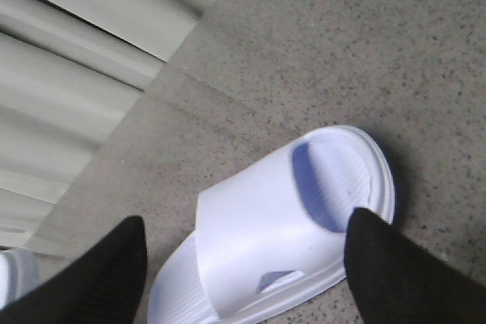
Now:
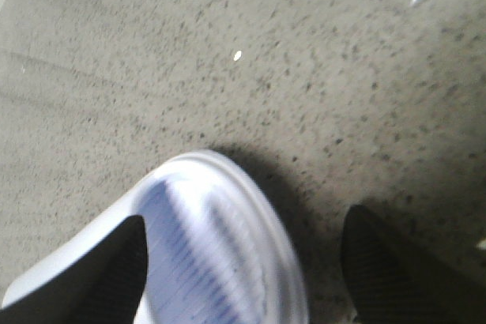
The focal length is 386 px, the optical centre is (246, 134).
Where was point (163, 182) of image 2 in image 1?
[308, 143]
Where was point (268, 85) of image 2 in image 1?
[388, 92]
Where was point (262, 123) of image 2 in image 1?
[380, 115]
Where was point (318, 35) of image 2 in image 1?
[428, 63]
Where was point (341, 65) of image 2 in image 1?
[441, 80]
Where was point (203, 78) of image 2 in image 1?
[342, 87]
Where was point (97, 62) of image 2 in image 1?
[262, 76]
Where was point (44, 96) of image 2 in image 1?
[214, 97]
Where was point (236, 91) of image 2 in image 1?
[365, 95]
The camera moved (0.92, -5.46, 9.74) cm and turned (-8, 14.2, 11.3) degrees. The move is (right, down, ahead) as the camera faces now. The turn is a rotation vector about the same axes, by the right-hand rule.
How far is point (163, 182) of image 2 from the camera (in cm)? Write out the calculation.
Match in image 1: (308, 143)
Lens distortion: small
Corrected for the turn = (308, 143) rotated by (8, -14.2, -11.3) degrees = (207, 86)
Shift in y = 86 - 182 = -96 px
Pixels from centre = 86 - 134 = -48 px
Depth = (focal length * move down - pixels from centre * move ahead) / shift = (386 * (-5.46) - (-48) * 9.74) / (-96) = (-2107.56 - (-467.52)) / (-96) = -1640.04 / (-96) = 17.1 cm
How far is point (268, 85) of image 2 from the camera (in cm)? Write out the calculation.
Match in image 1: (388, 92)
Lens distortion: small
Corrected for the turn = (388, 92) rotated by (8, -14.2, -11.3) degrees = (274, 23)
Shift in y = 23 - 85 = -62 px
Pixels from centre = 23 - 134 = -111 px
Depth = (focal length * move down - pixels from centre * move ahead) / shift = (386 * (-5.46) - (-111) * 9.74) / (-62) = (-2107.56 - (-1081.14)) / (-62) = -1026.42 / (-62) = 16.6 cm
